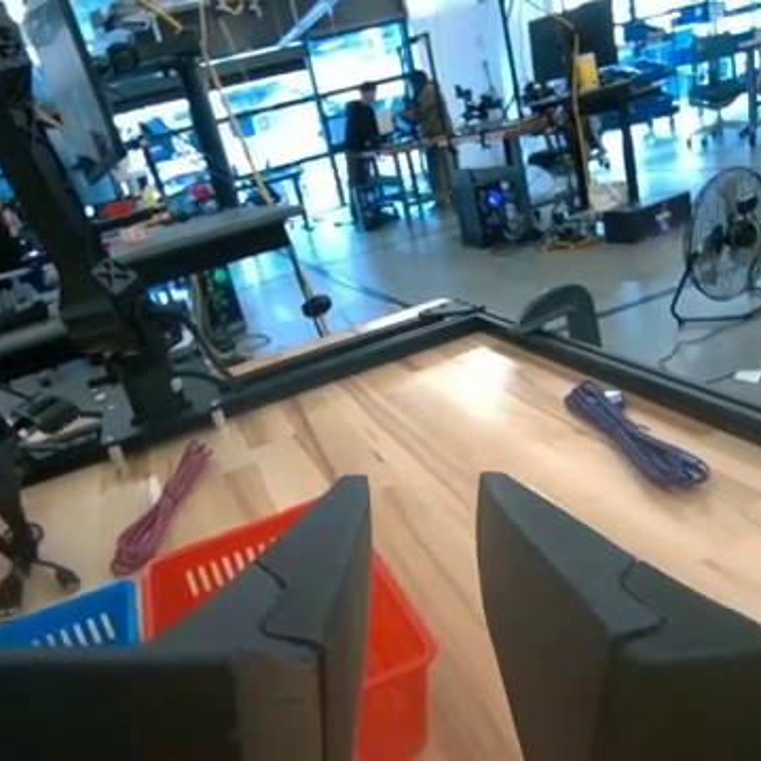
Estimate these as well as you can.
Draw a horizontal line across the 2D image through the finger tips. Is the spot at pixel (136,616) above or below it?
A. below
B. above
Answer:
A
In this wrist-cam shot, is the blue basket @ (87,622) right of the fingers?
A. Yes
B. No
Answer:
B
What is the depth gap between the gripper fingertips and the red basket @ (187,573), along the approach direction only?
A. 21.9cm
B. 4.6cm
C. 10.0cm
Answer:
A
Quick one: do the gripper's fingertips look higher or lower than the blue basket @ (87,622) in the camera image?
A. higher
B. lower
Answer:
A
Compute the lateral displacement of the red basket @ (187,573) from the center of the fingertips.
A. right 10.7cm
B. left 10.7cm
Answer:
B
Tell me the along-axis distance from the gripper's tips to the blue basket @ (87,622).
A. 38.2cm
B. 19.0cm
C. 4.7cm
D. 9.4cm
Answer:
B
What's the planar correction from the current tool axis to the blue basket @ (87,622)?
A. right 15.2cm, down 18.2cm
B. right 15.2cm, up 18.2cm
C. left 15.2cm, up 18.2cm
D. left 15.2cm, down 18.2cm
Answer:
D
